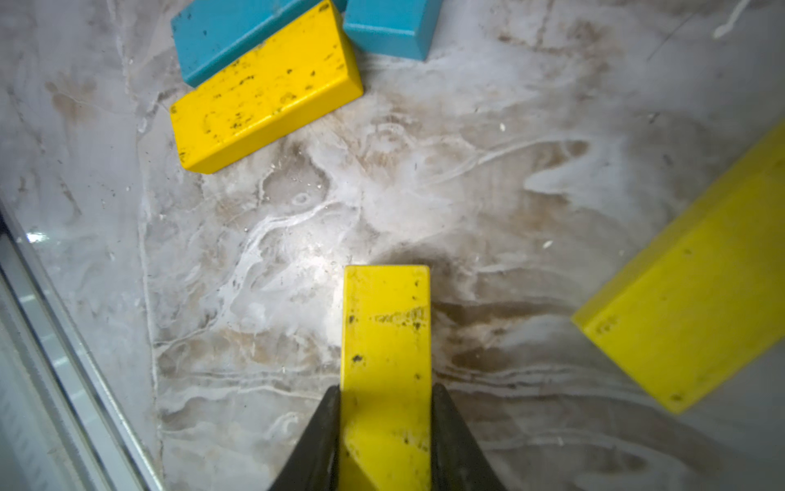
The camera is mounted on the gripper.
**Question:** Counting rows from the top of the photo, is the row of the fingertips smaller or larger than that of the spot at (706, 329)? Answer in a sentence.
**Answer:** The row number is larger for the fingertips.

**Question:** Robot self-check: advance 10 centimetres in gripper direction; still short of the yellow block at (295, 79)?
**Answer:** no

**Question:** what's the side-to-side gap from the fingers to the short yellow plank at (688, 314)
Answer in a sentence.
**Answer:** Taken left-right from the claw, the short yellow plank at (688, 314) is located 7.5 centimetres right.

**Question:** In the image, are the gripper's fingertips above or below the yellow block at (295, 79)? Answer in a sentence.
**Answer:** In the image, the gripper's fingertips are below the yellow block at (295, 79).

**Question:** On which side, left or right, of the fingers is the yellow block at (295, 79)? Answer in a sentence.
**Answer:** To center on the yellow block at (295, 79), the arm must translate left.

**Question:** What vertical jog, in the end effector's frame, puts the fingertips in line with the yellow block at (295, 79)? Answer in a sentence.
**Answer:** Aligning the fingers with the yellow block at (295, 79), as seen in the wrist camera, takes a vertical move of 9.3 centimetres up.

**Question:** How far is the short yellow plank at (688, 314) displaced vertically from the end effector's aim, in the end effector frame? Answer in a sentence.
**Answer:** The gripper-frame vertical offset from the gripper line to the short yellow plank at (688, 314) comes out to 4.2 centimetres up.

